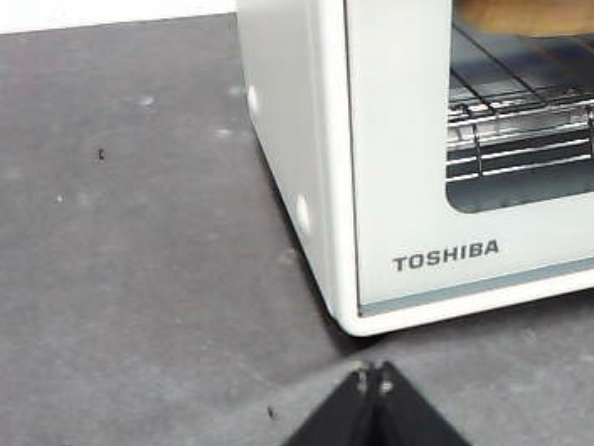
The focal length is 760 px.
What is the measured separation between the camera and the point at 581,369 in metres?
0.288

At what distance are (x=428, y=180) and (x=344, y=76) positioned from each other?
0.050 m

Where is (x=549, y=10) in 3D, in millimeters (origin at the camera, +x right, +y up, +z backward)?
(110, 92, -325)

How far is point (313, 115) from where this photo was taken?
245 mm

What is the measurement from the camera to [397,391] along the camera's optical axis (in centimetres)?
11.5

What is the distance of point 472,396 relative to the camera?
0.924 ft

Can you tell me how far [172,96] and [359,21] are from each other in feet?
1.166

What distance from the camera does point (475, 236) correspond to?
269 mm

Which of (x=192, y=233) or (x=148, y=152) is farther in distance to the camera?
(x=148, y=152)

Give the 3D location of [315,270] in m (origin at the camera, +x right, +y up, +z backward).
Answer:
(0.007, -0.019, -0.301)

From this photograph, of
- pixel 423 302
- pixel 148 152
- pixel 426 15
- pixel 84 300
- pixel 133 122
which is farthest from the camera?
pixel 133 122

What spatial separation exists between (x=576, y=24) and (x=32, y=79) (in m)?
0.417

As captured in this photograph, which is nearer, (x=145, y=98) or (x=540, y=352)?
(x=540, y=352)

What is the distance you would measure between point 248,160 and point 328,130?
0.756 feet

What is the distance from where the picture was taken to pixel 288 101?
28.8cm

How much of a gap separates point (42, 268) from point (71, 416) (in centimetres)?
10.7

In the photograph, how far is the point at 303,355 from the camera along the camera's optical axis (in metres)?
0.310

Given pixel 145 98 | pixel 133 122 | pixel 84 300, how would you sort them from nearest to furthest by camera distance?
pixel 84 300 < pixel 133 122 < pixel 145 98

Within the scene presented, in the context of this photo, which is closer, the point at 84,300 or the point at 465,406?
the point at 465,406

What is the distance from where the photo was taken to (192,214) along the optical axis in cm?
41.2

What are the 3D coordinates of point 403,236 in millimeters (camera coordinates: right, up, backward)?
(36, -5, -261)

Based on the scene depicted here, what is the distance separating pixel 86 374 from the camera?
313 millimetres

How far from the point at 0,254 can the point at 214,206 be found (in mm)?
106
